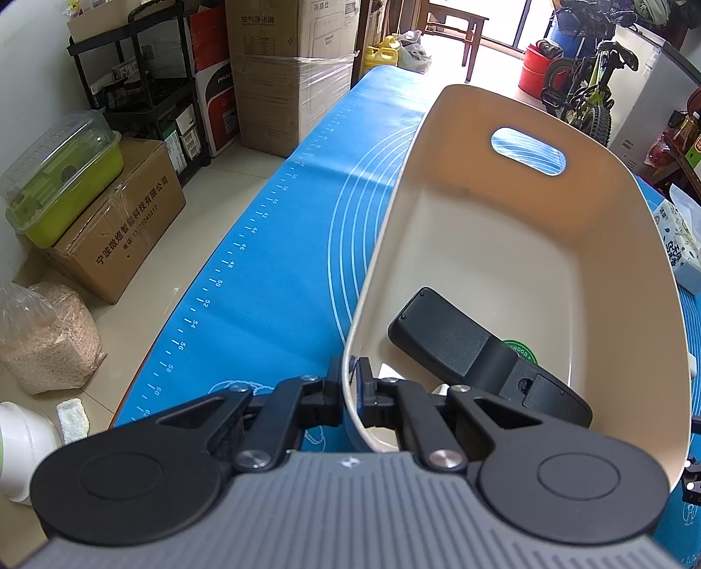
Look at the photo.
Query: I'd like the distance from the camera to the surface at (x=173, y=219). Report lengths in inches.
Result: Around 33.5 in.
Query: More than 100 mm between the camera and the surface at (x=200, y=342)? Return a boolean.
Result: True
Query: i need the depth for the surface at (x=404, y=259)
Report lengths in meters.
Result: Around 0.274 m.
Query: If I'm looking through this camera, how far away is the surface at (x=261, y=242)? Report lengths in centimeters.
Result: Around 27.7 cm.
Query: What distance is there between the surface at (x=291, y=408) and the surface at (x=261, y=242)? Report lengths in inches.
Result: Around 8.6 in.
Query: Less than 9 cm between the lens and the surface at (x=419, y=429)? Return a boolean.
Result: True
